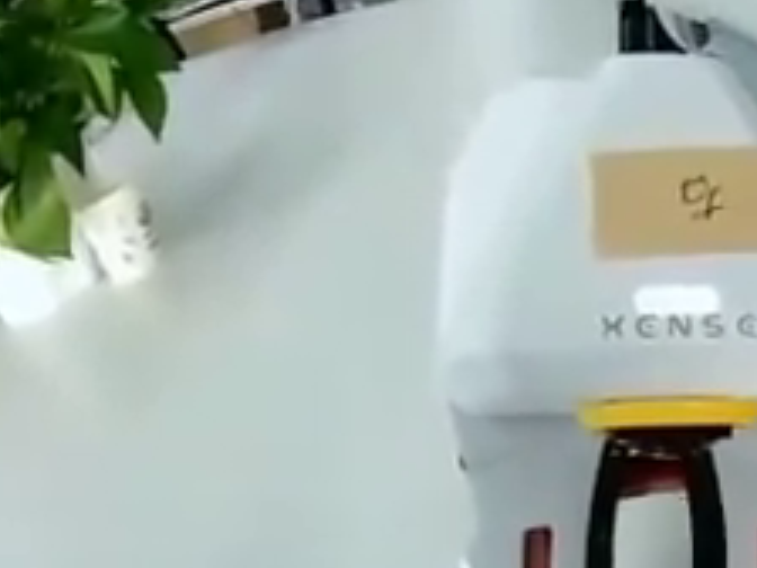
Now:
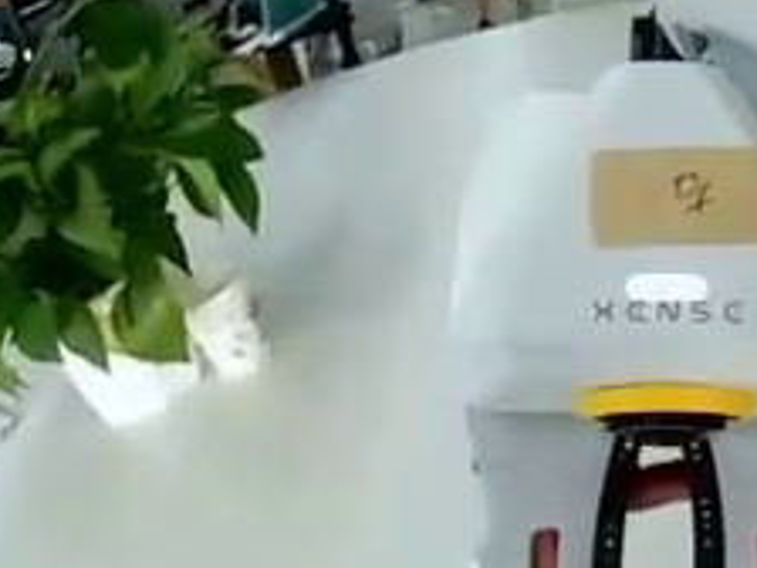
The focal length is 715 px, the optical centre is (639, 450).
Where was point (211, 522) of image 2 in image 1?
[62, 415]
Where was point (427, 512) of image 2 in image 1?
[246, 411]
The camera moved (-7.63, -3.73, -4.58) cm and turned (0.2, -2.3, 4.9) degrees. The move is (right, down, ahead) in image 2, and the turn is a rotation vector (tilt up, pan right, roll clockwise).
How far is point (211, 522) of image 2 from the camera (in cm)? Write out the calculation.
In image 1: (62, 415)
Lens distortion: too large to triangulate
Depth by eye: about 41.2 cm
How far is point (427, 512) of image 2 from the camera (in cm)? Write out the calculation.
In image 1: (246, 411)
Lens distortion: too large to triangulate
Depth by eye: about 39.5 cm
